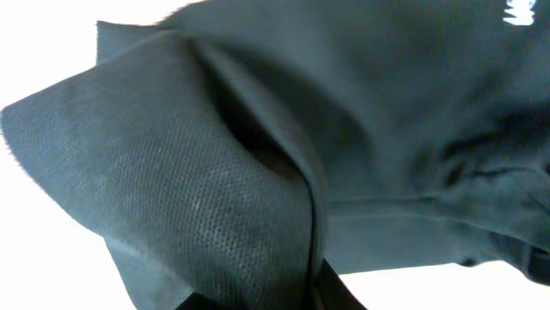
Query: In the wrist view, how should the gripper be shifted to sit in line with the dark cloth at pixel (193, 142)?
Result: left 2.4 cm, then up 3.8 cm
Query: What advance is still needed to bring the fingertips level with the dark cloth?
Result: approximately 0.8 cm
